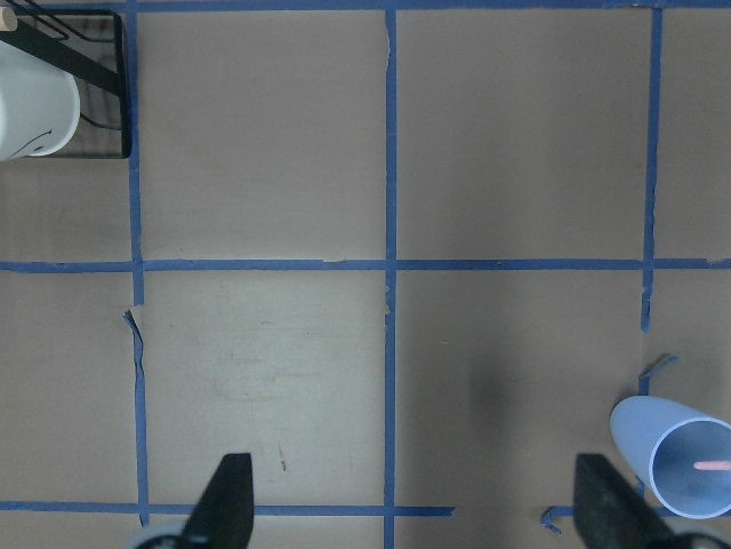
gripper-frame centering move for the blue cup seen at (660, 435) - Right by 22.1 cm / down by 9.7 cm.
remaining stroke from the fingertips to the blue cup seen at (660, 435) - 25.3 cm.
